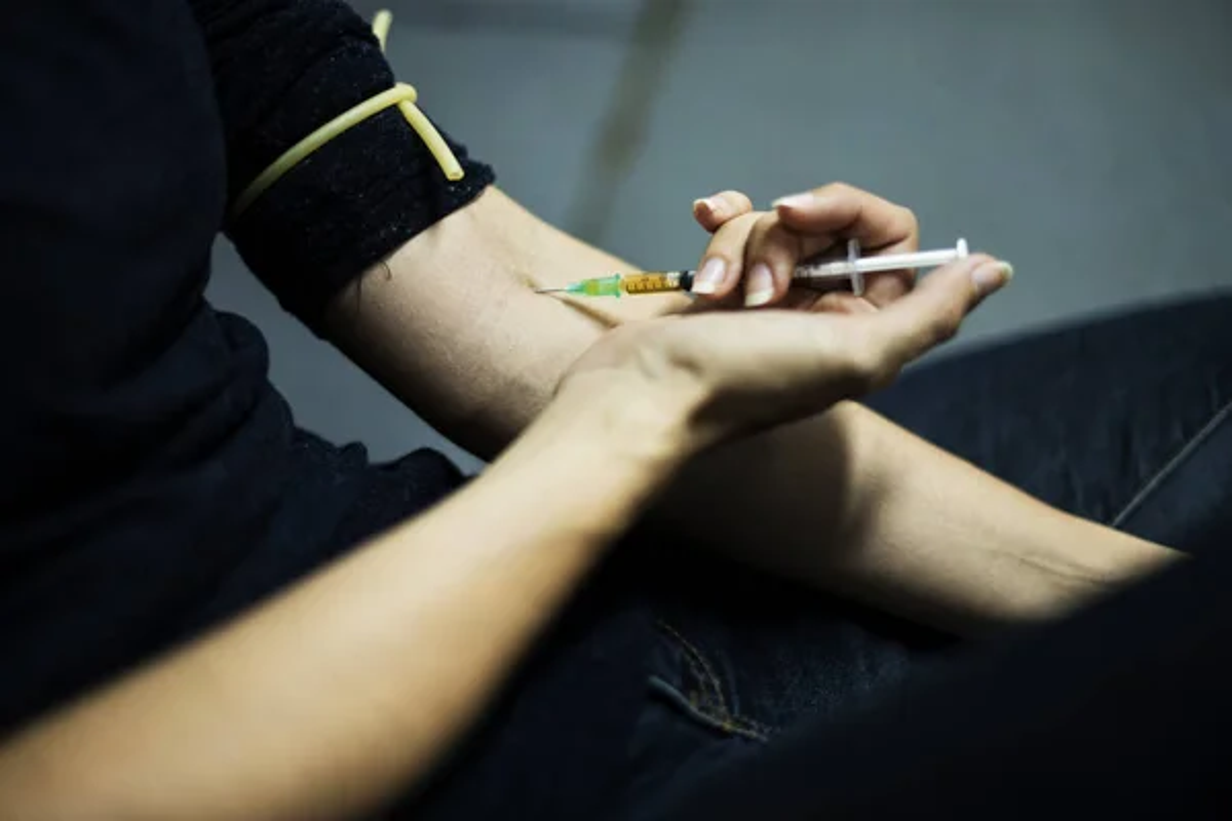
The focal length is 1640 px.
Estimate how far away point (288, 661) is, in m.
0.429
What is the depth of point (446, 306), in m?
0.559
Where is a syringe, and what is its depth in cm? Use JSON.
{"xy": [799, 274], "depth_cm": 53.7}
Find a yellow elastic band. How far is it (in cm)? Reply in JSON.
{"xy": [354, 120], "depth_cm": 54.5}
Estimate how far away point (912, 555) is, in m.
0.558
